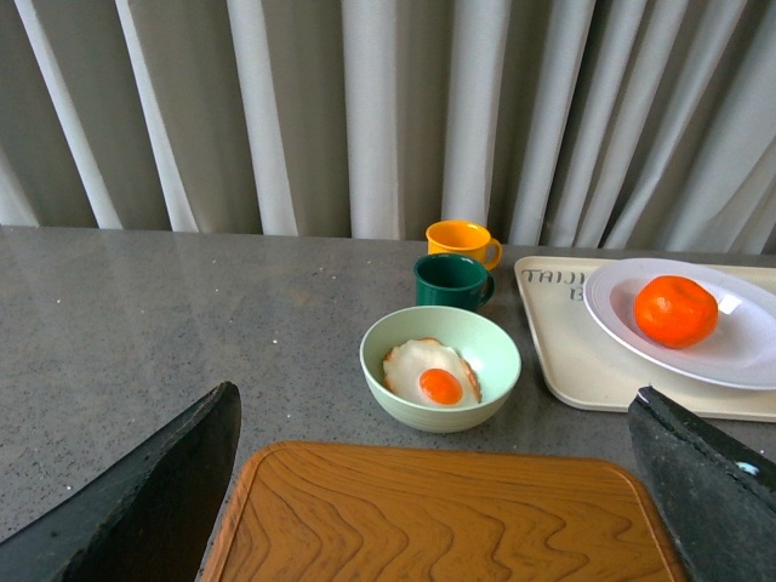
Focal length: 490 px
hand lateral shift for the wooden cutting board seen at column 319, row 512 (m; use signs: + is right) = -0.054
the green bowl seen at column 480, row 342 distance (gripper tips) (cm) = 35.0
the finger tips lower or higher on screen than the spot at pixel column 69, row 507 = higher
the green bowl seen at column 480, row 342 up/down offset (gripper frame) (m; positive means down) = 0.187
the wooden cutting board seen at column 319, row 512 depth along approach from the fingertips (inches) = 5.2
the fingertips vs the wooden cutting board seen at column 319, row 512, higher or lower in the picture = higher
